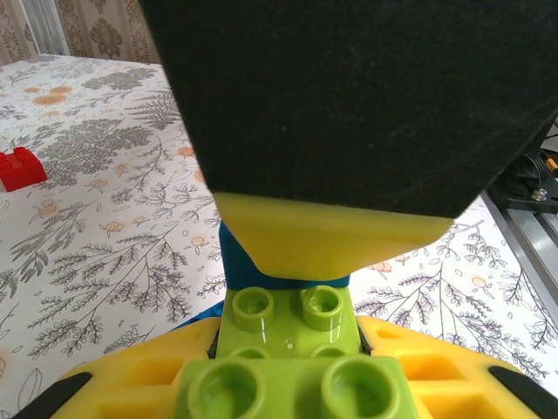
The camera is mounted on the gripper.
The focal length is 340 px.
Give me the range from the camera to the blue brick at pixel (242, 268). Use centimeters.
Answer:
~8.2 cm
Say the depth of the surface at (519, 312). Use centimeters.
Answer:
~21.6 cm
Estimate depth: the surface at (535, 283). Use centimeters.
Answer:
~23.7 cm
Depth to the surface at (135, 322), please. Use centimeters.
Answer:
~19.5 cm
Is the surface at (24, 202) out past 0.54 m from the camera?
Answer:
No
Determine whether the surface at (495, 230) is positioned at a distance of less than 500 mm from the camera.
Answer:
Yes
